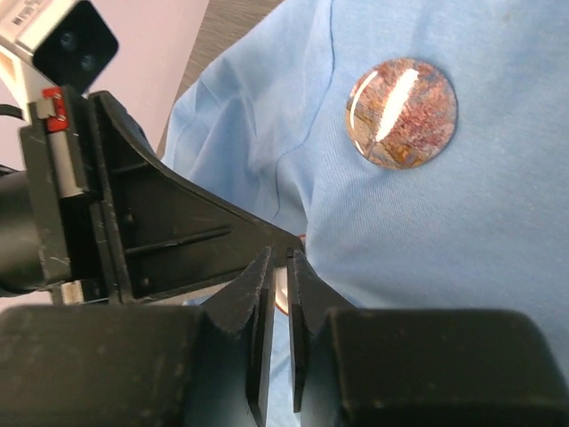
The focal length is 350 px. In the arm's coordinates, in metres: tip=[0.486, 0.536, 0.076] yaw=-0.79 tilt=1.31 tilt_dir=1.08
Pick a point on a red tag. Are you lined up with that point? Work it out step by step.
Red tag: pixel (59, 108)
Spot straight below the gripper: (334, 264)
Gap right in the image ≈ -0.041 m
Gap up in the image ≈ 0.054 m
Image right, in the arm's axes = (cos(yaw), sin(yaw)) = (cos(-0.79), sin(-0.79)) = (0.704, -0.710)
Image up, in the arm's axes = (-sin(yaw), cos(yaw)) = (0.710, 0.704)
Move = gap right × image right + gap up × image up = -0.041 × (0.704, -0.710) + 0.054 × (0.710, 0.704) = (0.009, 0.067) m
Target = tip + move = (0.486, 0.536) + (0.009, 0.067) = (0.495, 0.603) m
Distance to move = √(0.009² + 0.067²) = 0.068 m
Lined up (within 0.02 m)? 0.068 ≥ 0.02, so no
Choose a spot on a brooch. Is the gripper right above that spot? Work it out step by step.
Brooch: pixel (400, 113)
Spot straight below the gripper: (334, 264)
Gap right in the image ≈ 0.049 m
Gap up in the image ≈ 0.057 m
Image right, in the arm's axes = (cos(yaw), sin(yaw)) = (cos(-0.79), sin(-0.79)) = (0.704, -0.710)
Image up, in the arm's axes = (-sin(yaw), cos(yaw)) = (0.710, 0.704)
Move = gap right × image right + gap up × image up = 0.049 × (0.704, -0.710) + 0.057 × (0.710, 0.704) = (0.075, 0.005) m
Target = tip + move = (0.486, 0.536) + (0.075, 0.005) = (0.561, 0.541) m
Distance to move = √(0.075² + 0.005²) = 0.075 m
Lined up (within 0.02 m)? 0.075 ≥ 0.02, so no
